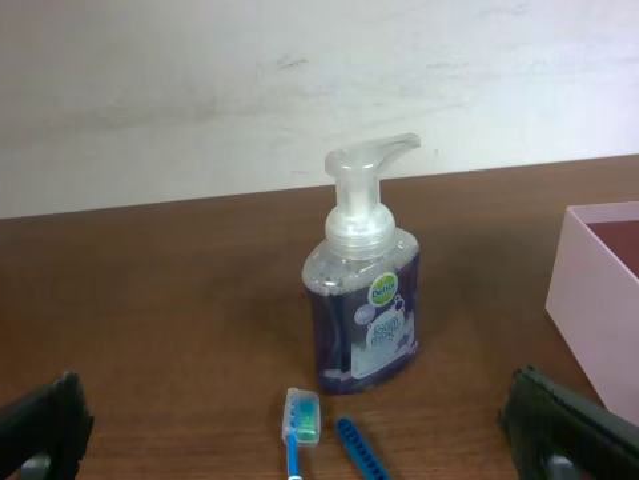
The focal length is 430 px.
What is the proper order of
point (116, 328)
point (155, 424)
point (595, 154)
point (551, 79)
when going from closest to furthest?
point (155, 424) → point (116, 328) → point (551, 79) → point (595, 154)

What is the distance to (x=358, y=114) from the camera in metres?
0.582

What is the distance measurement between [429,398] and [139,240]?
407 millimetres

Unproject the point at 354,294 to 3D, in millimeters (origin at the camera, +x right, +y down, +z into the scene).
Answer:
(20, 32, 257)

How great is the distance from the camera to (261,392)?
1.025ft

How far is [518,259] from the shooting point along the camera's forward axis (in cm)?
42.5

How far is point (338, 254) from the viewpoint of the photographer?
25.9 centimetres

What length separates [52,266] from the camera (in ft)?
1.661

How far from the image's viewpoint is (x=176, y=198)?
643 millimetres

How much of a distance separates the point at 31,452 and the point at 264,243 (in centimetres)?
43.2

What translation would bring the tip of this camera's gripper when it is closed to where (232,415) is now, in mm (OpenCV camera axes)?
(-55, 88, 202)

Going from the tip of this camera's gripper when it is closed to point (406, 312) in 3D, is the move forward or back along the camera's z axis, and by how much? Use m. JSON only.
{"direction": "forward", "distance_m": 0.195}

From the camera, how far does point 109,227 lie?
58.4 centimetres

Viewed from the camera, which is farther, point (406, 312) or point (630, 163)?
point (630, 163)

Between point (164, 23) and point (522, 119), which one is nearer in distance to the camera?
point (164, 23)

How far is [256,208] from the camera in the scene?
0.587 meters

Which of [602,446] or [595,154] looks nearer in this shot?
[602,446]

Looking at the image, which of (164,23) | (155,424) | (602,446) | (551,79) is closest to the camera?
(602,446)

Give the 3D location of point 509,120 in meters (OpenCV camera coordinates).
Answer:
(0.252, -0.159, 0.587)

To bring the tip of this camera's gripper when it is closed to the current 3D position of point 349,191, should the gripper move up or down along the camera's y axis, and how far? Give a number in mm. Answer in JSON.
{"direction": "up", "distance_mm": 61}

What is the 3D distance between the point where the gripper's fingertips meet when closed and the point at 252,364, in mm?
256

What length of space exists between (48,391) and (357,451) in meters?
0.214

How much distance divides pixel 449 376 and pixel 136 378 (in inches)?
9.40

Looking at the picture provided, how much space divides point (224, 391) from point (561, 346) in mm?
251

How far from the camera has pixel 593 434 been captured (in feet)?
0.229

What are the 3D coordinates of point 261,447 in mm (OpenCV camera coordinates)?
(-37, 132, 274)

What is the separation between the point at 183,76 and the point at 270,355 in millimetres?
396
